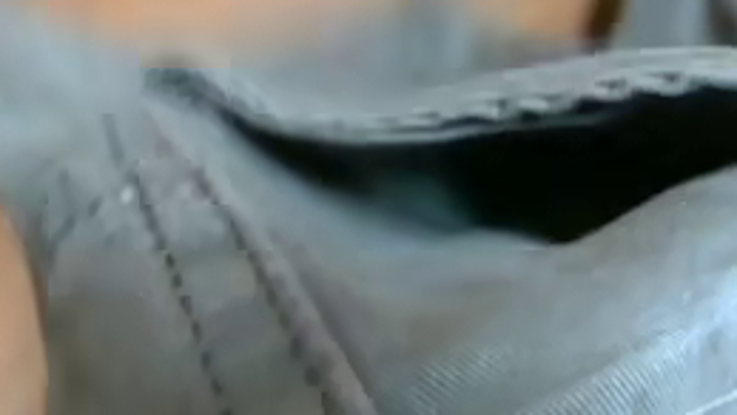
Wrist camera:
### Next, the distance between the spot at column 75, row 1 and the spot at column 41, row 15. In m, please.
I get 0.021 m.

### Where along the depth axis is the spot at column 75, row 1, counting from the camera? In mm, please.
523 mm or so.

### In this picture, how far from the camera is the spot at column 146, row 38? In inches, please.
Depth: 20.7 in.

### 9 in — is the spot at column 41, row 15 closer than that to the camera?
No.

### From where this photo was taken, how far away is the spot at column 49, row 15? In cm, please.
About 51.8 cm from the camera.

